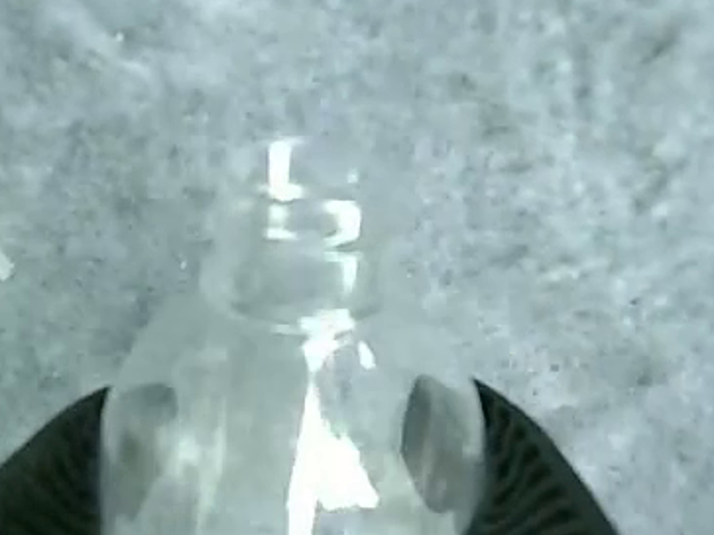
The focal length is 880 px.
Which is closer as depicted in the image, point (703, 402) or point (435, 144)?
point (435, 144)

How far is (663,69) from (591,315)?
4.0cm

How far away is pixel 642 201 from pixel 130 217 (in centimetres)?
7.7

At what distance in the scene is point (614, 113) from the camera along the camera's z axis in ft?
0.41

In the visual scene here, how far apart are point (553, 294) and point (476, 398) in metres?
0.03

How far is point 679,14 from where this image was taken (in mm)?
118

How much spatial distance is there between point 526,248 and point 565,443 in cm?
3.9

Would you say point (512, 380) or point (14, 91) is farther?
point (512, 380)

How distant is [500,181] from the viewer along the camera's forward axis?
13.1cm

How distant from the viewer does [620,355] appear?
14.6 centimetres

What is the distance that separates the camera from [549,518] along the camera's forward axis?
0.327 ft

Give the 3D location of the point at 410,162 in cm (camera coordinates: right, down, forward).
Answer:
(0.8, -1.5, 13.0)

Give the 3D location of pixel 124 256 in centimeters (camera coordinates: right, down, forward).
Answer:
(-3.7, -0.2, 14.1)

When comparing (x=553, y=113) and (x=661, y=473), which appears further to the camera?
(x=661, y=473)

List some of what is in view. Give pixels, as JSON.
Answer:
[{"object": "uncapped bottle", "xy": [290, 250]}]

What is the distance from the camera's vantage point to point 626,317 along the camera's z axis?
142 mm

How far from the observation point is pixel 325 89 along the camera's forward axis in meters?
0.12

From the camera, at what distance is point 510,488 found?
10.7 cm
